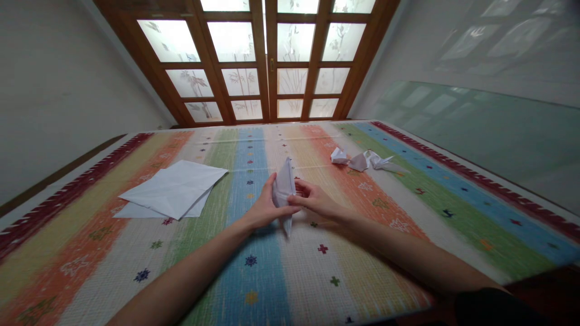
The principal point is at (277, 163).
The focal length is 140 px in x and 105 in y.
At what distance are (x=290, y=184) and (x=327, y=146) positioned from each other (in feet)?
1.351

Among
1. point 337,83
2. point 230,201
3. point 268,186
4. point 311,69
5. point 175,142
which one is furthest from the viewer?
point 337,83

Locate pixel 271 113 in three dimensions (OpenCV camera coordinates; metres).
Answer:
(-0.092, -1.021, 2.152)

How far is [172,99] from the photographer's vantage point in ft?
5.871

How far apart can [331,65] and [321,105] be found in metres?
0.582

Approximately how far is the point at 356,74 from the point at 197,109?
7.045 ft

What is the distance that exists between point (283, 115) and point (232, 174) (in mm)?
1997

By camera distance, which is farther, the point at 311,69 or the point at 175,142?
the point at 311,69

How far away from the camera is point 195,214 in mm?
350

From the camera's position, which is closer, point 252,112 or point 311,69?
point 311,69

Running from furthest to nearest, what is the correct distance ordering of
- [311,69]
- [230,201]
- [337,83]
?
[337,83] > [311,69] > [230,201]

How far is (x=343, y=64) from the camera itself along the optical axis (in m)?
1.649

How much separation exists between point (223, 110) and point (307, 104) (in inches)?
47.59

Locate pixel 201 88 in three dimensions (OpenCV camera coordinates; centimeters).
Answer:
(-90.3, -119.9, 167.8)

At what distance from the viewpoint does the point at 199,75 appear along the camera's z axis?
1.578 m

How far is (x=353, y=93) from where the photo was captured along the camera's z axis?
192.7 centimetres

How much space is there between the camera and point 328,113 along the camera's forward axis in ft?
7.205

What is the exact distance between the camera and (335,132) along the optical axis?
714 mm

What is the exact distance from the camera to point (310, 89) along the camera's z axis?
1.874m

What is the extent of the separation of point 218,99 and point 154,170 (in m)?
1.806

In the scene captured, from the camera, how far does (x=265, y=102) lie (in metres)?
1.972

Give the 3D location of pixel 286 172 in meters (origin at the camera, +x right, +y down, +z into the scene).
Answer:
(0.017, 0.022, 0.272)

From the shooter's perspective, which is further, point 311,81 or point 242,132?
point 311,81
